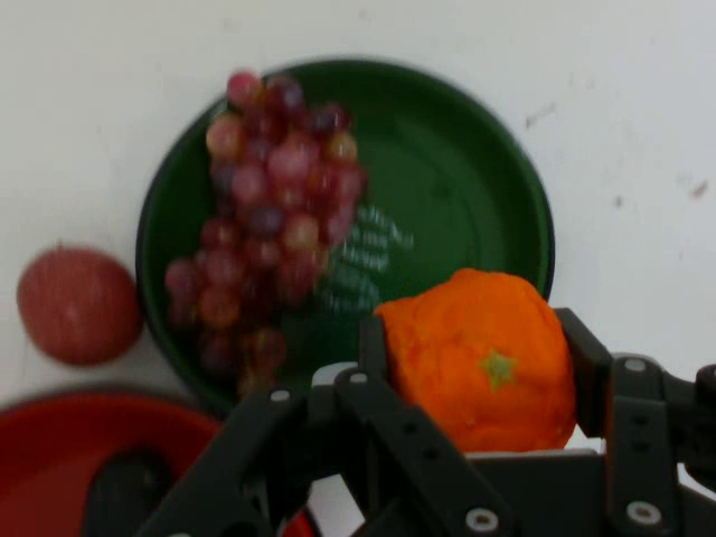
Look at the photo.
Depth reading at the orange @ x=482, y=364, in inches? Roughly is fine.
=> 6 inches.
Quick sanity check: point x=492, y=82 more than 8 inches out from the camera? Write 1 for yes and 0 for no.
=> 1
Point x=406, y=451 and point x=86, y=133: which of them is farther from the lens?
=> Point x=86, y=133.
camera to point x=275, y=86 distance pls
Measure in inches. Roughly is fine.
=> 14 inches.
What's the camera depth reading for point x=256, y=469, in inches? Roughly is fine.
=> 5 inches.
